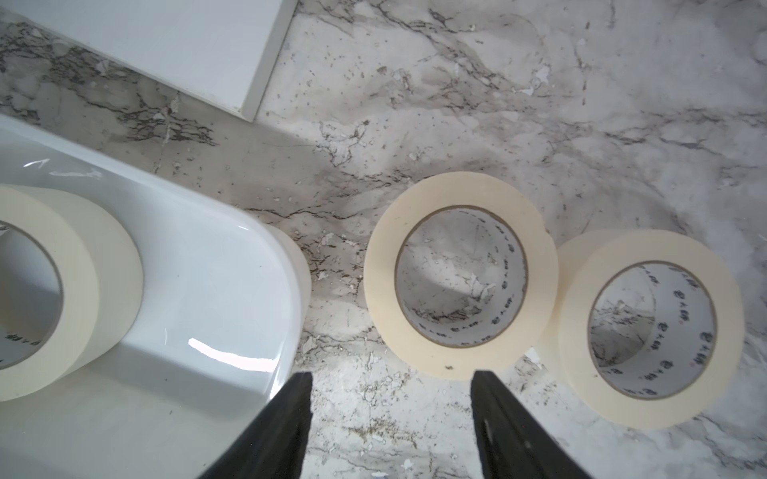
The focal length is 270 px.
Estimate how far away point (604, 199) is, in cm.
19.3
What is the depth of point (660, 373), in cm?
17.7
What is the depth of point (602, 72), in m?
0.190
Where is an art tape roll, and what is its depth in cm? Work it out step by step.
Pixel: (70, 262)
Endpoints: (71, 194), (71, 371)
Apparent size = 371 - 194 = 177 px
Physical size ≈ 9.8 cm
Depth = focal length × physical size / apparent size = 270 × 9.8 / 177 = 14.9 cm
